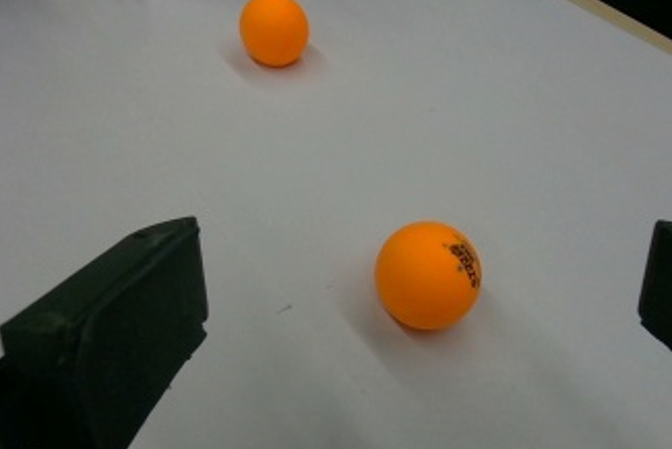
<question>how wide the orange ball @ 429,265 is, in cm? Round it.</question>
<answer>4 centimeters</answer>
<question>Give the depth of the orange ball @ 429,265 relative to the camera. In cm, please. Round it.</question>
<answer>15 centimeters</answer>
